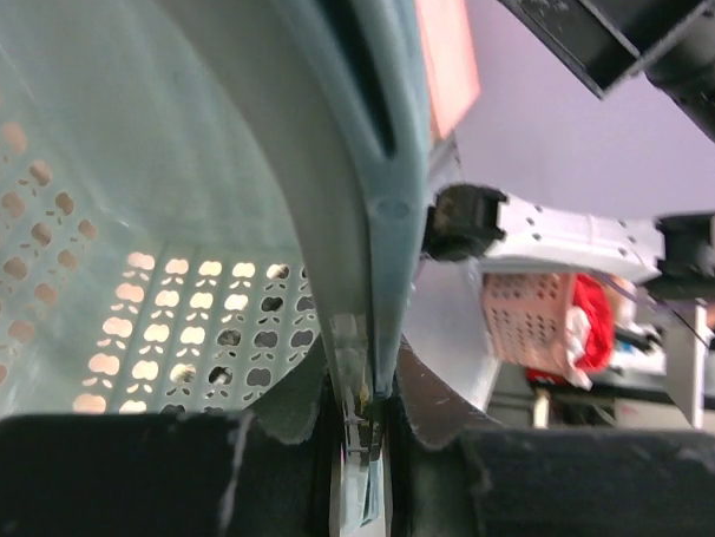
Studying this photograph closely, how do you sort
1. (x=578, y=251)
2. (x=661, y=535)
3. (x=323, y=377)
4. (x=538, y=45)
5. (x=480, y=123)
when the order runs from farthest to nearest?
(x=480, y=123)
(x=538, y=45)
(x=578, y=251)
(x=323, y=377)
(x=661, y=535)

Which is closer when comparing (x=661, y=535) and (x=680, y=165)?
(x=661, y=535)

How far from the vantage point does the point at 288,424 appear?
0.233 feet

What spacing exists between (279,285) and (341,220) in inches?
8.60

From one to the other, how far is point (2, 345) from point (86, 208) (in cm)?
8.6

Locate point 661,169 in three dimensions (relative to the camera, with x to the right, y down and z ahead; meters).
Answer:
(0.464, -0.151, 0.694)

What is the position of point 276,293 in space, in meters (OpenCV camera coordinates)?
(-0.048, 0.015, 0.277)

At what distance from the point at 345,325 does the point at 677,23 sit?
0.756 feet

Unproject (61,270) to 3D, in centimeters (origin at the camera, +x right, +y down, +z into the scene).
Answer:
(-16.7, 0.1, 26.0)

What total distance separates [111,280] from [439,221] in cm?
35.9

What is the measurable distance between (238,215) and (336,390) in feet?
0.651

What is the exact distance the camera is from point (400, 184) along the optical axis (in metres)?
0.062

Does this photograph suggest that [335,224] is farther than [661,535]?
Yes

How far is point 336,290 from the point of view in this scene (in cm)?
7.6

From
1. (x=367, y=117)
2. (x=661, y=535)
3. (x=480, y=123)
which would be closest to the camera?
(x=661, y=535)

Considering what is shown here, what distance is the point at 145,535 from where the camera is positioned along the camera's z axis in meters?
0.030

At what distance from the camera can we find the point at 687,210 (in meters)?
0.713

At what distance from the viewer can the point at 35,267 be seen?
249mm

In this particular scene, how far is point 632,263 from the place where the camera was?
1.653 ft

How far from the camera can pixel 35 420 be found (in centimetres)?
3.5

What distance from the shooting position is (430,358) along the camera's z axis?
0.745m

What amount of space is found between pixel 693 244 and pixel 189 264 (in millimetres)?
514
